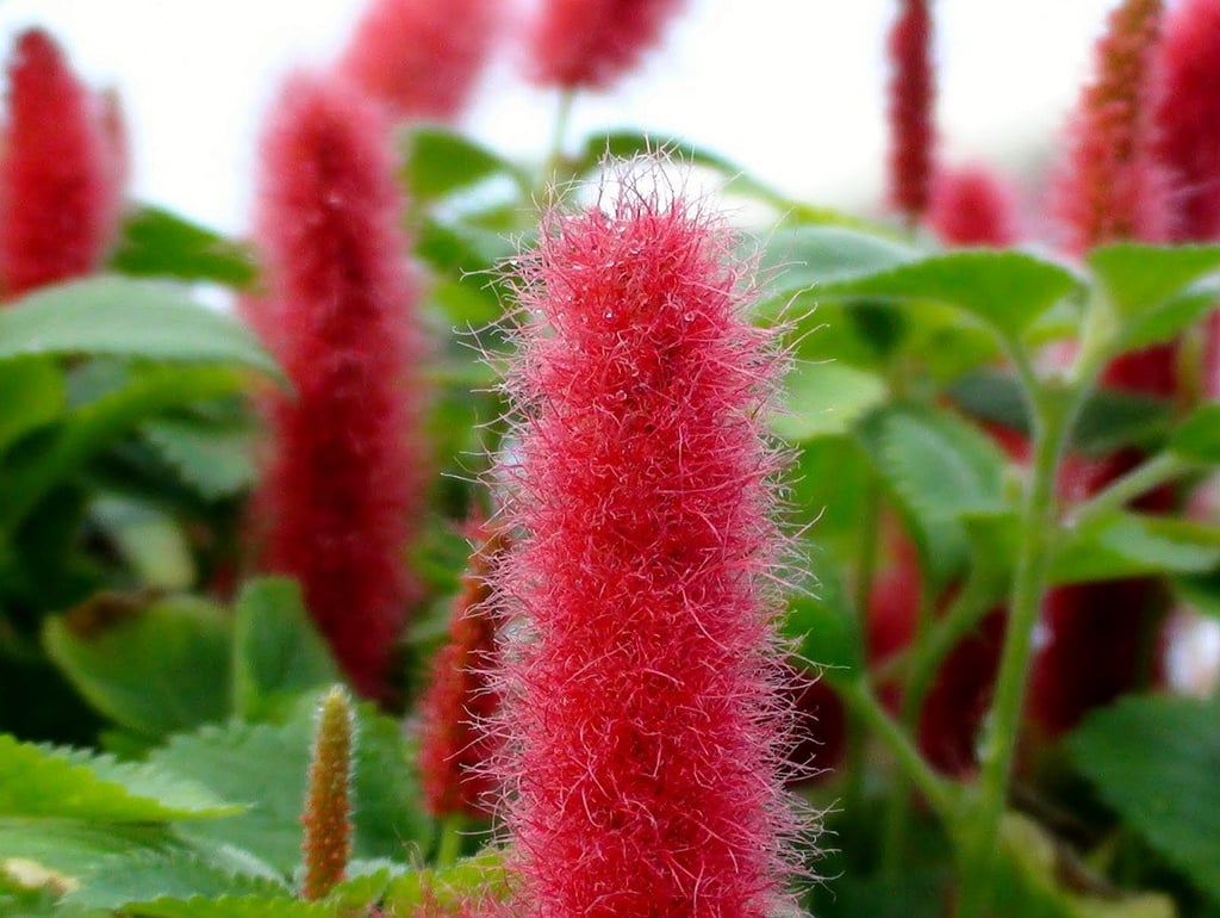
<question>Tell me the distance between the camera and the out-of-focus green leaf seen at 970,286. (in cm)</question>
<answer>Roughly 21.9 cm</answer>
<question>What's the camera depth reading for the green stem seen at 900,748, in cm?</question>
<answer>Roughly 21.7 cm</answer>
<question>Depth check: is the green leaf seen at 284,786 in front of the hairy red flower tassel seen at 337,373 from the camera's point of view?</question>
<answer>Yes</answer>
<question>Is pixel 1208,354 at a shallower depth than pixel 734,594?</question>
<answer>No</answer>
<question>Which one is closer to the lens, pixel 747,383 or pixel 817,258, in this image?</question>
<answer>Pixel 747,383</answer>
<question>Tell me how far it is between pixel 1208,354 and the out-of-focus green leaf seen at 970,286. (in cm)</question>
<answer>Roughly 7.0 cm</answer>
